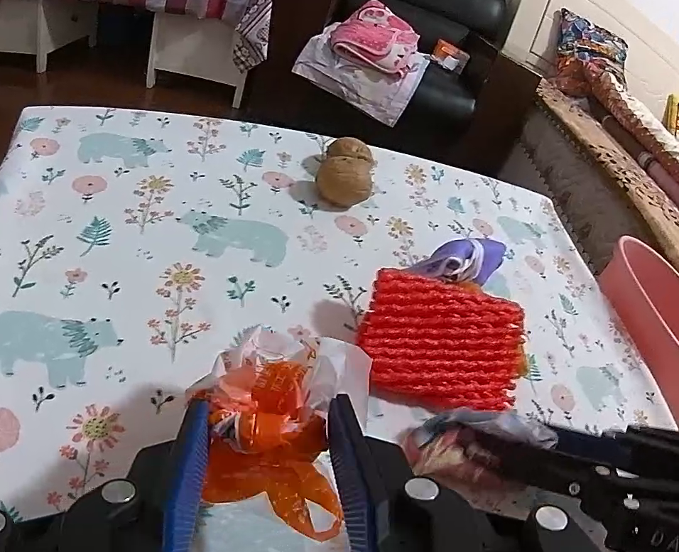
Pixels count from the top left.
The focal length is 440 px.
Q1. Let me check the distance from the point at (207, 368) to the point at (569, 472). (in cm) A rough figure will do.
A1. Going straight from the point at (207, 368) to the point at (569, 472) covers 17 cm.

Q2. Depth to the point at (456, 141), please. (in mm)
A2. The point at (456, 141) lies at roughly 1426 mm from the camera.

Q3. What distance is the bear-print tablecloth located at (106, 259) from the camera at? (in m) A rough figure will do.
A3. The bear-print tablecloth located at (106, 259) appears at a camera distance of 0.20 m.

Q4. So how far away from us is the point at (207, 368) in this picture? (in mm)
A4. The z-distance from the camera to the point at (207, 368) is 183 mm.

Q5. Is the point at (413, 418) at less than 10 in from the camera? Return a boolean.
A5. true

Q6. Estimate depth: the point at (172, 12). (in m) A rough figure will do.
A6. The range from the camera to the point at (172, 12) is 1.22 m.

